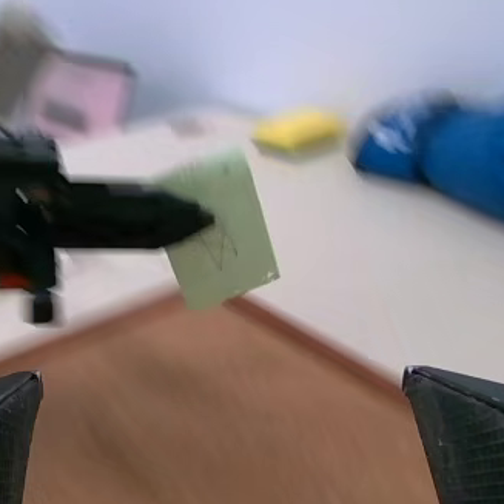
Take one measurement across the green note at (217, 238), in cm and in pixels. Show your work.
Real span ≈ 6.6 cm
Edge pixels: (192, 162), (236, 296)
Apparent span = √((236 - 192)² + (296 - 162)²) = 141 px
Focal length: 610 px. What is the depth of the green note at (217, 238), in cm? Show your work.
Distance from the camera = focal length · real span / apparent span = 610 · 6.6 / 141 = 28.6 cm
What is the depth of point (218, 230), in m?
0.287
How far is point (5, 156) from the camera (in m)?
0.237
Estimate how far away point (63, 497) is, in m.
0.290
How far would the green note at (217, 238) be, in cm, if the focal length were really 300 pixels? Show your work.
Distance from the camera = focal length · real span / apparent span = 300 · 6.6 / 141 = 14.0 cm
